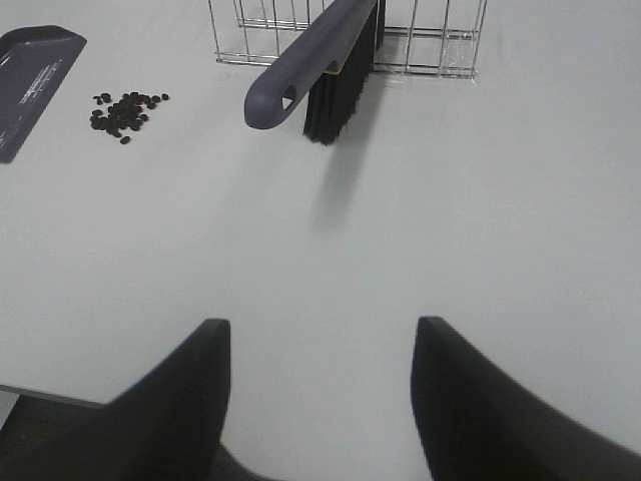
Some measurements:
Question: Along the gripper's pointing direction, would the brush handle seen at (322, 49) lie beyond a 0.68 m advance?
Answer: No

